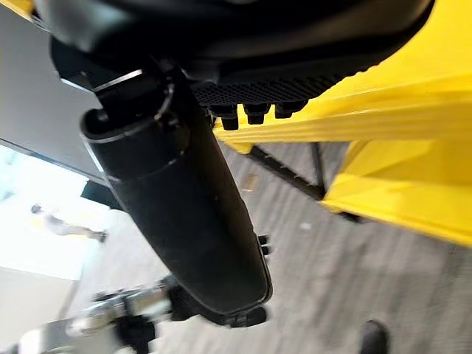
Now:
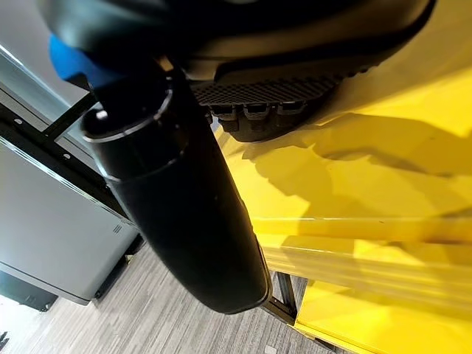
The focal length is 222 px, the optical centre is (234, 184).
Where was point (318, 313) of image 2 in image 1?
[345, 192]
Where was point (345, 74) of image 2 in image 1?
on the gripper
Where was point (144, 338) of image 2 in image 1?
hidden
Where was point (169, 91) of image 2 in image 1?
on the gripper
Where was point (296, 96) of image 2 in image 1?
on the gripper
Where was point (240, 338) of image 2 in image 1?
[283, 219]
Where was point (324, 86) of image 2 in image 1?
on the gripper
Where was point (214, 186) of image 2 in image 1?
on the gripper
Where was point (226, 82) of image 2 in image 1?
on the gripper
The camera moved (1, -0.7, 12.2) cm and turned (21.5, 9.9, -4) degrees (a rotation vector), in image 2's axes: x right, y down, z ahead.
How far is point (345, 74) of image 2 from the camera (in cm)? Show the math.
Match in image 1: it moves with the camera, so can't triangulate
Depth by eye ≈ 6.3 cm
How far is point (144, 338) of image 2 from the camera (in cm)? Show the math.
Match in image 1: hidden, so can't triangulate
Depth by eye ≈ 108.0 cm
